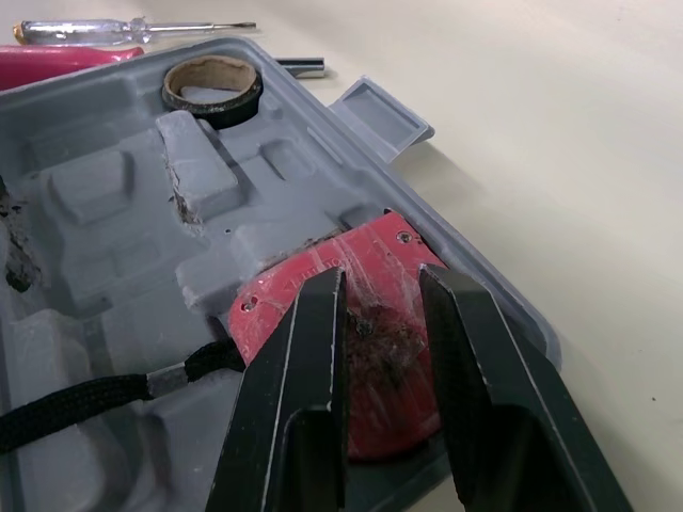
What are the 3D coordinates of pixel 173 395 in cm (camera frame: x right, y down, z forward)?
(-4.2, 3.5, 10.4)

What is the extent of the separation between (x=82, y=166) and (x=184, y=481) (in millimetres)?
122

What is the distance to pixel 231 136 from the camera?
0.165m

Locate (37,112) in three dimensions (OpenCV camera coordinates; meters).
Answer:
(-0.123, -0.059, 0.169)

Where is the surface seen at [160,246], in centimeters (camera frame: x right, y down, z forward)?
(-5.7, -0.3, 13.2)

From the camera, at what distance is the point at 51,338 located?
106 millimetres

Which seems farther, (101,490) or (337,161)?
(337,161)

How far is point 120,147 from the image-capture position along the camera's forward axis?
0.532ft

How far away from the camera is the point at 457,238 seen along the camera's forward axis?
0.393 ft

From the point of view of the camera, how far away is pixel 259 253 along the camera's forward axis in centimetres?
12.4

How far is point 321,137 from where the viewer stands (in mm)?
155

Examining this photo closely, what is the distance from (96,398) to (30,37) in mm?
234

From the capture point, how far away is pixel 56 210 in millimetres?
143

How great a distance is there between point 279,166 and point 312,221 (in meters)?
0.033

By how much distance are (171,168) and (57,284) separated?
0.052m

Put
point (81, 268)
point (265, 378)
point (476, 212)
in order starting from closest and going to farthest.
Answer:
point (265, 378) → point (81, 268) → point (476, 212)

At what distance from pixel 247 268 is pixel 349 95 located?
0.261 feet

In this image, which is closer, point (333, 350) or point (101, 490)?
point (333, 350)

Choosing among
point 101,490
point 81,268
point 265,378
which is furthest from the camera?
point 81,268

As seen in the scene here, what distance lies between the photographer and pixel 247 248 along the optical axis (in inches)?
4.94

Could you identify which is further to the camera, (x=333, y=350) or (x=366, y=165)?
(x=366, y=165)

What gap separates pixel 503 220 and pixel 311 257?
0.076 meters

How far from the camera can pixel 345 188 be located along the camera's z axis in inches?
5.64
